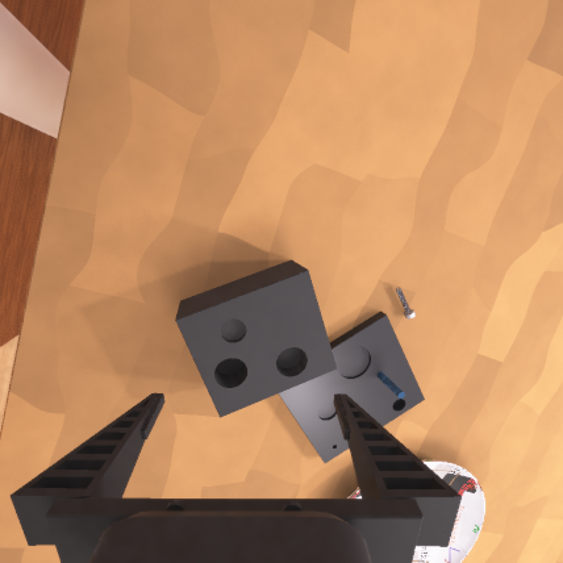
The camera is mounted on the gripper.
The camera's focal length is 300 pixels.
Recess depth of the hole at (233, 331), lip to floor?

0.4 centimetres

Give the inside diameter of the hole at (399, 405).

1.4 centimetres

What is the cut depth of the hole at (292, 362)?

1.3 centimetres

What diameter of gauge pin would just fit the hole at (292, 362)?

2.5 centimetres

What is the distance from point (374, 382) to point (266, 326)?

14.4 centimetres

